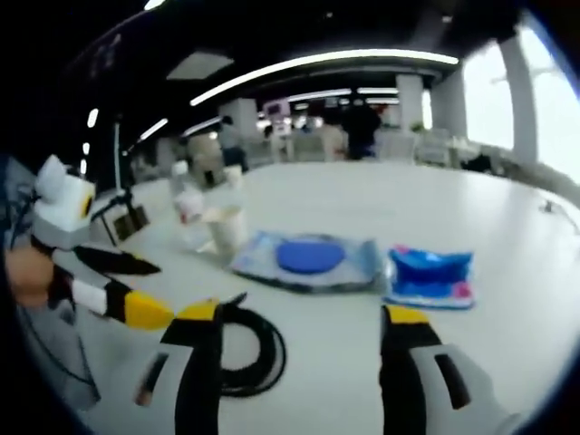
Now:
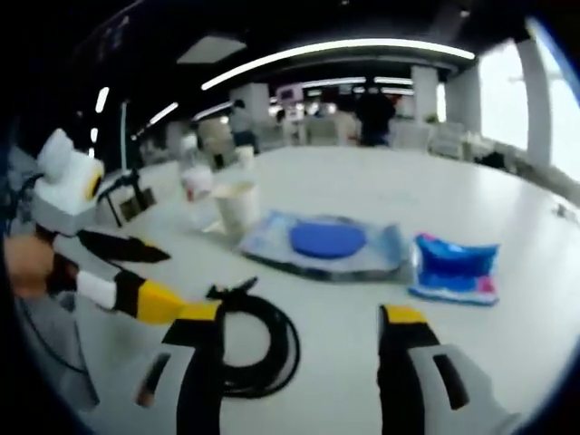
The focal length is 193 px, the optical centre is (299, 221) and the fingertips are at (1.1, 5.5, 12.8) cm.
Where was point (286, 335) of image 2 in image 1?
[273, 343]
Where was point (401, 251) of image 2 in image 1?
[375, 264]
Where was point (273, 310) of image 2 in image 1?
[261, 321]
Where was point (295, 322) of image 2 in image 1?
[282, 331]
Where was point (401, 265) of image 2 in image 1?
[375, 277]
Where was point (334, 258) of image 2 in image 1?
[315, 273]
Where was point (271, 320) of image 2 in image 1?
[260, 330]
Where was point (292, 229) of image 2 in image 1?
[278, 247]
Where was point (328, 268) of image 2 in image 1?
[310, 283]
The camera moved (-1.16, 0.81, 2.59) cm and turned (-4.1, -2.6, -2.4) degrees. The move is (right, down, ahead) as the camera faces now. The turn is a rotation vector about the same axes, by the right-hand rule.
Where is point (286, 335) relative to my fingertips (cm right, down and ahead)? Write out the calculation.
Match in image 1: (273, 343)
Lens distortion: too large to triangulate
Estimated depth ~ 14.6 cm
Right of the camera ~ -1.1 cm
Down from the camera ~ 10.0 cm
From the fingertips = (right, down, depth) - fingertips = (-1.1, 10.0, 14.6) - (1.1, 5.5, 12.8) = (-2.2, 4.5, 1.8) cm
If I closed now, would that point be between the fingertips? no
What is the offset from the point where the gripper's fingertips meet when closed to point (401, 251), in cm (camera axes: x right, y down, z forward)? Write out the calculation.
Match in image 1: (375, 264)
Lens distortion: too large to triangulate
Estimated depth ~ 19.8 cm
Right of the camera ~ 11.7 cm
Down from the camera ~ 3.5 cm
From the fingertips = (right, down, depth) - fingertips = (11.7, 3.5, 19.8) - (1.1, 5.5, 12.8) = (10.6, -2.0, 7.0) cm
If I closed now, would that point be between the fingertips? no
